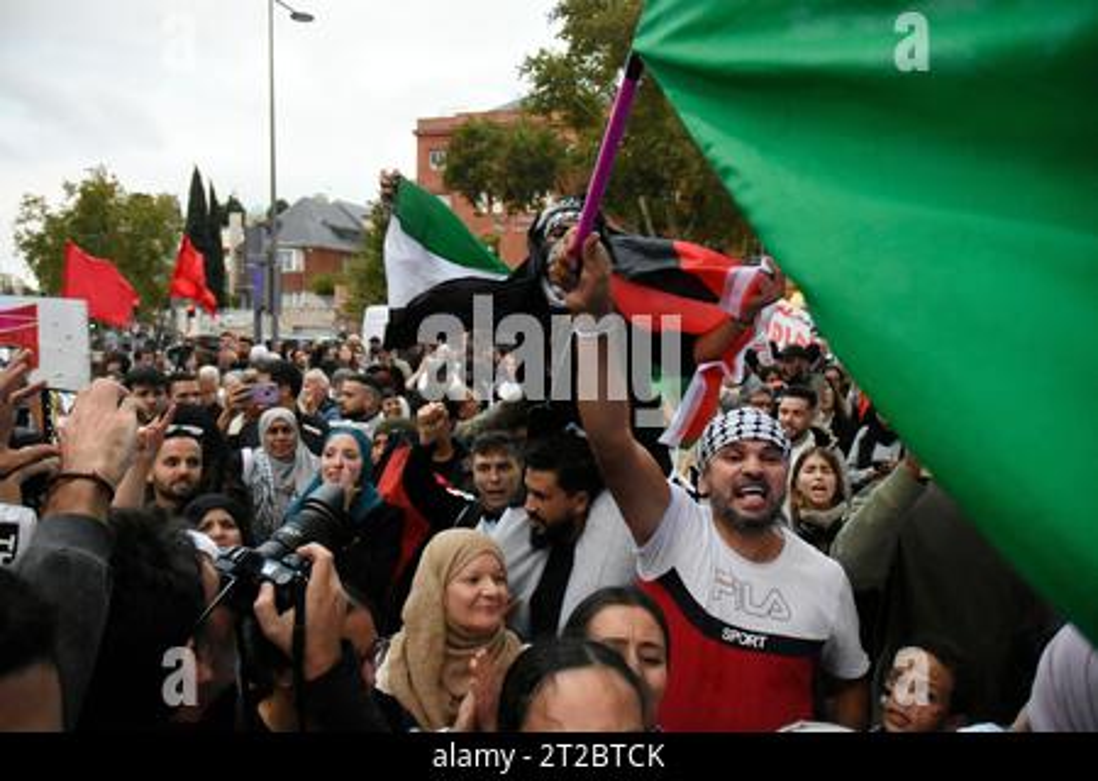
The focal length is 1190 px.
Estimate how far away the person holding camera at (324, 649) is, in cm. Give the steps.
Endpoints: (302, 546), (363, 731)
Physical size: about 38.4 cm
Size in pixels = sqrt((363 - 302)^2 + (731 - 546)^2) = 195 px
Depth = focal length * physical size / size in pixels = 1190 * 38.4 / 195 = 234.3 cm
